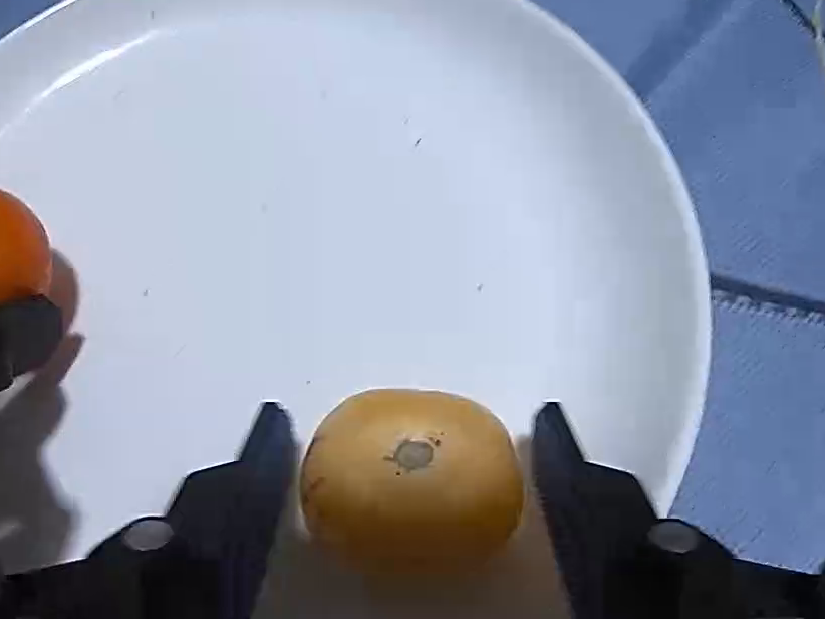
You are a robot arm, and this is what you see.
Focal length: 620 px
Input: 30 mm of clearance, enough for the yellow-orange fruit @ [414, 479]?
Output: No
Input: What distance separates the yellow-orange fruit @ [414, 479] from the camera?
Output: 103 mm
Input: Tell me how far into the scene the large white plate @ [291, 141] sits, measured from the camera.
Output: 193 mm
